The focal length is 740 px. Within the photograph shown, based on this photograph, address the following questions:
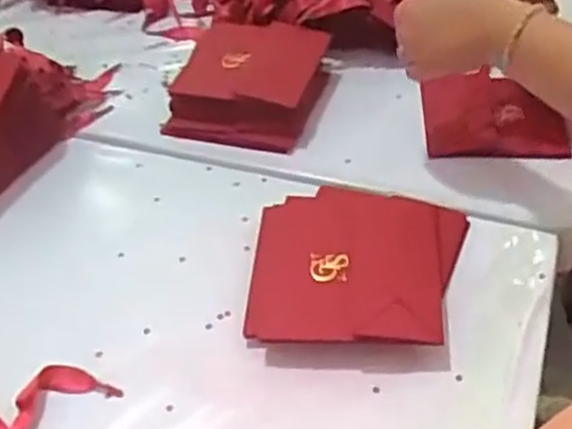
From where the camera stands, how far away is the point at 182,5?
3.138ft

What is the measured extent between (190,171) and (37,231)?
157 mm

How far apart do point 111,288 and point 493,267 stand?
0.336 metres

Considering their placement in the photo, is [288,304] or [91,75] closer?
[288,304]

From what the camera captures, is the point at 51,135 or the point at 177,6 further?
the point at 177,6

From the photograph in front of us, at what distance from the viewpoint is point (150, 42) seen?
90.1cm

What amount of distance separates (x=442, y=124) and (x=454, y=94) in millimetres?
47

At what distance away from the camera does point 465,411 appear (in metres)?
0.531

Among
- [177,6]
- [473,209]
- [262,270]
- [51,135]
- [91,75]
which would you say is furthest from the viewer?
[177,6]

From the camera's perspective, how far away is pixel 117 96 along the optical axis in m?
0.829

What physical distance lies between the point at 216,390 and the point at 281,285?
9.7cm

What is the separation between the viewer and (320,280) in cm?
59.7

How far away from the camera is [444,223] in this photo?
66.3cm

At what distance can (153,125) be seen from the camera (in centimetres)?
79.8

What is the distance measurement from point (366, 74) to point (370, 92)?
2.7 centimetres

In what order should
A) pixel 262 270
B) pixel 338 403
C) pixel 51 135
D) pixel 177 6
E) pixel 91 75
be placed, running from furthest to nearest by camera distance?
1. pixel 177 6
2. pixel 91 75
3. pixel 51 135
4. pixel 262 270
5. pixel 338 403

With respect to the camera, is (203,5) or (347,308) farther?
(203,5)

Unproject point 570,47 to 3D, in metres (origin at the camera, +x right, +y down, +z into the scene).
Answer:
(0.220, -0.129, 0.565)

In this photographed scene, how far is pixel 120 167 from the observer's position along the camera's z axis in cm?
75.6

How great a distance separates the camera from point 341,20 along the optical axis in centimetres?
85.6

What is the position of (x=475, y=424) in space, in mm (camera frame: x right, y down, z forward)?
(134, 149, 519)

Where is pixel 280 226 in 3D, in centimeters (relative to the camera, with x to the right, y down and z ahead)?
(-0.4, 1.0, 64.4)

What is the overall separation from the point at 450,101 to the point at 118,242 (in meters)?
0.366
